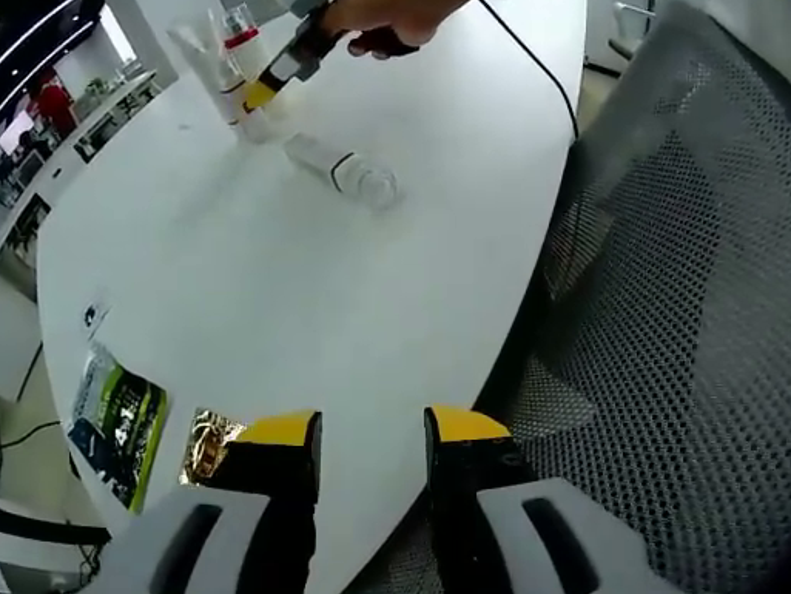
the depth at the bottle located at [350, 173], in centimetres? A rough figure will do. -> The bottle located at [350, 173] sits about 24 centimetres away.
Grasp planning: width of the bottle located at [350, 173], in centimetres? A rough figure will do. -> Close to 3 centimetres.
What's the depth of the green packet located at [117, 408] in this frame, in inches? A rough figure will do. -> Estimated at 8 inches.
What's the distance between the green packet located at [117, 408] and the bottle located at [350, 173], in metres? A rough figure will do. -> Best guess: 0.28 metres.
